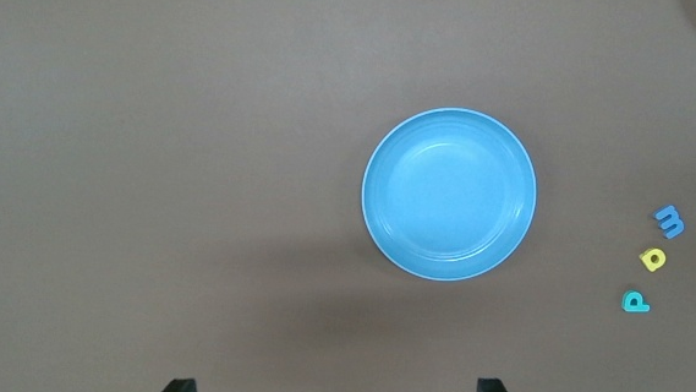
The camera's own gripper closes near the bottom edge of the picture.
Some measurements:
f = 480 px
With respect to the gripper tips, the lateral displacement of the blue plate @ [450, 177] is 0.11 m right.
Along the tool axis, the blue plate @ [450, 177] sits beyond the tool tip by 0.39 m.
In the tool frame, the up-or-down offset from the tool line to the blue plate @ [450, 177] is 0.07 m up.
